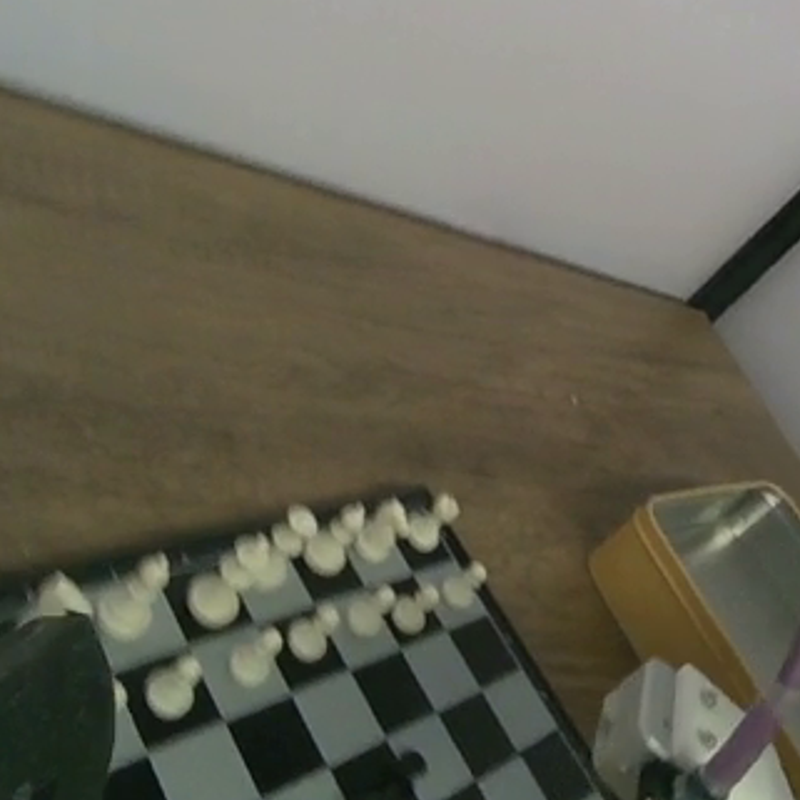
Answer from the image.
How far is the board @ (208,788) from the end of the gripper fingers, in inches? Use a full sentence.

Distance from the claw tips to the board @ (208,788) is estimated at 12 inches.

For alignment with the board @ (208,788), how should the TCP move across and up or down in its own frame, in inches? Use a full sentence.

The sideways and vertical offset from the gripper's axis to the board @ (208,788) is 5 inches left and 9 inches down.

